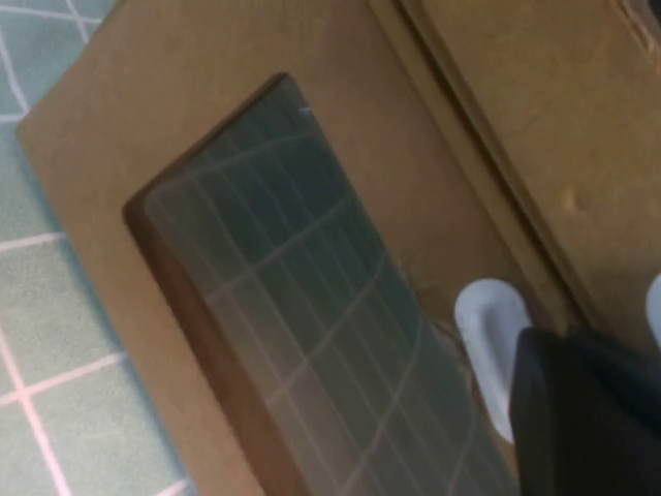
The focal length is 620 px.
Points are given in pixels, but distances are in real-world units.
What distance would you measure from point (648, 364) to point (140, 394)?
0.176m

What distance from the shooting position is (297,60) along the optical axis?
0.141 meters

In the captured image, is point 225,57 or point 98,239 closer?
point 225,57

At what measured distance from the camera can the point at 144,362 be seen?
199 millimetres

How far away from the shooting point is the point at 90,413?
0.210 meters

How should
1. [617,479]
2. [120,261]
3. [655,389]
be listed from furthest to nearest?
1. [120,261]
2. [655,389]
3. [617,479]

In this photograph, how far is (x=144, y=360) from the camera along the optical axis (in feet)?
0.651

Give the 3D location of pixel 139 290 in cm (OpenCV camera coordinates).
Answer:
(-5.6, 1.1, 19.2)

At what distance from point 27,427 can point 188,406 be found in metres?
0.051

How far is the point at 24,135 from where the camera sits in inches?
7.95

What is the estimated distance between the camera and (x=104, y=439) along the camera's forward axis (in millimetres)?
209

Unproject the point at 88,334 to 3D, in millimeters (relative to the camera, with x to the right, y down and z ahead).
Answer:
(-82, 28, 221)

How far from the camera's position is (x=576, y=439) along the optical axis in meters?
0.050

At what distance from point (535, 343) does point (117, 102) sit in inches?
5.17

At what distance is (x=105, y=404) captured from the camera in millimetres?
215

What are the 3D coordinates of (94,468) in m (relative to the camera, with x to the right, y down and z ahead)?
(-0.073, 0.069, 0.203)

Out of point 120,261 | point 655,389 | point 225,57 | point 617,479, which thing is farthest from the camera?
point 120,261

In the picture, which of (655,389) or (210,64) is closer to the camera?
(655,389)

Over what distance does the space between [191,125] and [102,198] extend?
0.045 metres

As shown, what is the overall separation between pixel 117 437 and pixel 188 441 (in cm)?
3.2

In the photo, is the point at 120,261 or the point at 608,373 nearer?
the point at 608,373

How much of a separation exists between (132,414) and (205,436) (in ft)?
0.136

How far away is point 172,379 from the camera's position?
0.193 m
